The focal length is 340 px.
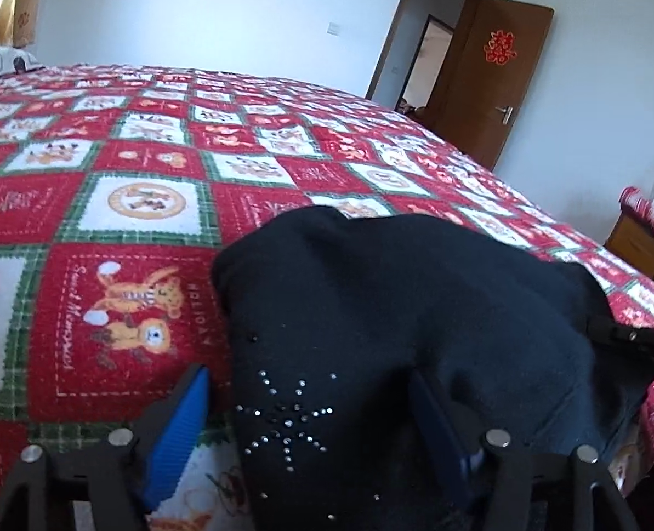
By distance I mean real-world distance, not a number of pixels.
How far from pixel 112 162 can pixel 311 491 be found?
0.868 ft

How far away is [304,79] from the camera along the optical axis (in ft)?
7.154

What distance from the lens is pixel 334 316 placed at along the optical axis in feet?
0.412

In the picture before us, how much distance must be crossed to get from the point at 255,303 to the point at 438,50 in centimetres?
505.7

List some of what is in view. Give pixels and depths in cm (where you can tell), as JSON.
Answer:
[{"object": "red patchwork bedspread", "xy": [62, 216], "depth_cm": 14.8}, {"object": "wooden bedside cabinet", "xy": [649, 244]}, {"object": "open brown door", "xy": [494, 73], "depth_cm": 217.7}]

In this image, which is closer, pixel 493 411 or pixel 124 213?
pixel 493 411

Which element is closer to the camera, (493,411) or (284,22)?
(493,411)

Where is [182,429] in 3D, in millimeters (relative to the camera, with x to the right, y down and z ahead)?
(-39, 44, 76)

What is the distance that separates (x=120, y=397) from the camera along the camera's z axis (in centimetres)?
9.4

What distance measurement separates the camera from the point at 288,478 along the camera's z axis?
0.279 feet

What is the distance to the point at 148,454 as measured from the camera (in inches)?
2.30

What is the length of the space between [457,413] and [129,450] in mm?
84

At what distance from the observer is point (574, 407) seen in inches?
4.64

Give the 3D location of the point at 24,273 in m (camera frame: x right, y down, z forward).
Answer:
(-0.141, 0.001, 0.110)

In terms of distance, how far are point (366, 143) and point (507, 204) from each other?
0.286m

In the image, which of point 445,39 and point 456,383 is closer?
point 456,383

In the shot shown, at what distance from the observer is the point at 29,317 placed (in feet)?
0.318

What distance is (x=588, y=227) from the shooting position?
1.714 metres
